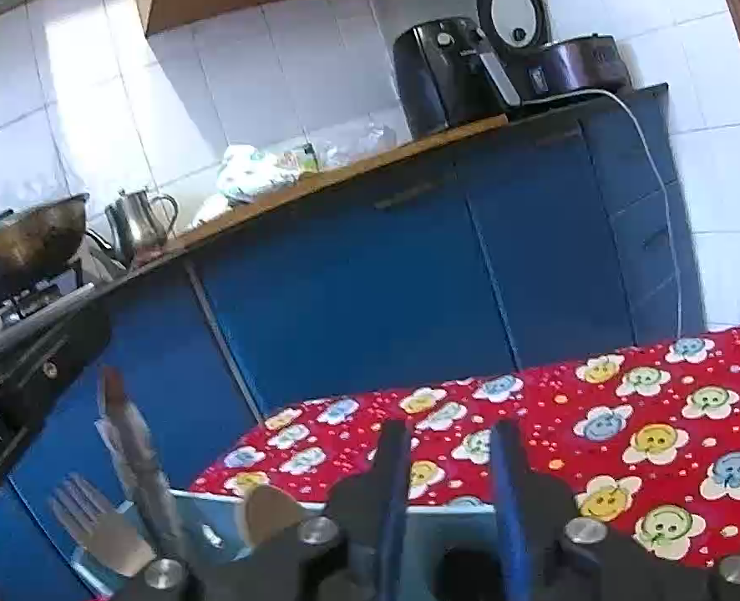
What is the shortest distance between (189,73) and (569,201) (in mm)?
934

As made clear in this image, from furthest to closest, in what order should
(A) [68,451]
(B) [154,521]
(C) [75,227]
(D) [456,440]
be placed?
(C) [75,227]
(A) [68,451]
(D) [456,440]
(B) [154,521]

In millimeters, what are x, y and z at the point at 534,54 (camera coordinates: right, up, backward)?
(410, 646, -1175)

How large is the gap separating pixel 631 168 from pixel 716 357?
944mm

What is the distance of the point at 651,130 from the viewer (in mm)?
1142

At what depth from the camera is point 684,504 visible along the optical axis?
20.8 centimetres

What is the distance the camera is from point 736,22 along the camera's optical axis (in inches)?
33.75

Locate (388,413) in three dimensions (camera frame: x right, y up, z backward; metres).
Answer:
(0.015, -0.100, -0.446)

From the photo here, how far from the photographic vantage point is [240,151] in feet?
2.698

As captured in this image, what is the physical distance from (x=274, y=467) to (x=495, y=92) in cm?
92.7

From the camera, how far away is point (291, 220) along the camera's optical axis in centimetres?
72.3

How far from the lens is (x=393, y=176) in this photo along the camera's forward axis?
0.794m

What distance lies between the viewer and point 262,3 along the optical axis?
1.160 m

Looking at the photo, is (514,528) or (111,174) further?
(111,174)

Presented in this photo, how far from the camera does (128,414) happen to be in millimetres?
209

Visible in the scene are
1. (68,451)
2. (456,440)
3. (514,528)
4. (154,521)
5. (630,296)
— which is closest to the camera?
(514,528)

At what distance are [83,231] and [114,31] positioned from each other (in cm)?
57.3

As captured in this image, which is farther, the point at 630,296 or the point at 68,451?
the point at 630,296

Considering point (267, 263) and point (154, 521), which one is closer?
point (154, 521)

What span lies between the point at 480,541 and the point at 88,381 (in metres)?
0.616

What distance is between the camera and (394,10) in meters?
1.335

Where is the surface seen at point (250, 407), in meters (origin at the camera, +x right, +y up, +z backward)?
(-0.174, -0.152, -0.711)

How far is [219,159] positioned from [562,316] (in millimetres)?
860
